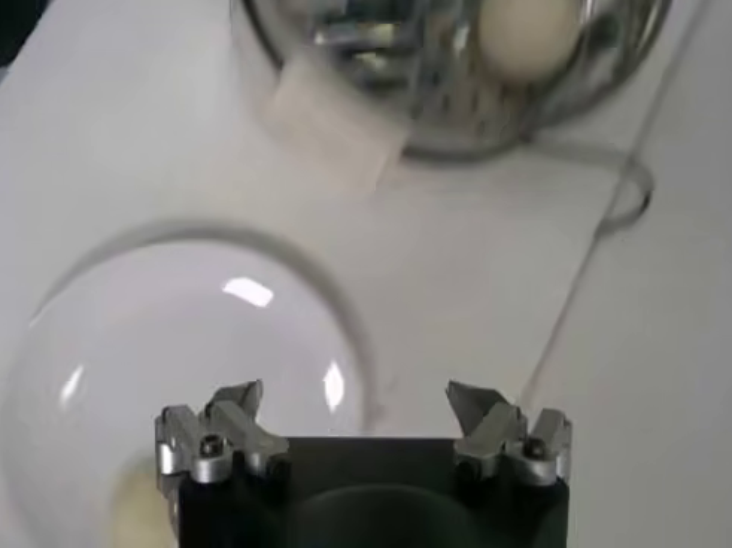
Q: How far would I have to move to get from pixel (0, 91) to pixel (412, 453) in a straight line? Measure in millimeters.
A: 461
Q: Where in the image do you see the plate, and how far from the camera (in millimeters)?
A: (194, 373), 437 mm
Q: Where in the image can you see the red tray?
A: Red tray not visible
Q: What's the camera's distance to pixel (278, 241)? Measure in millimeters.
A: 463
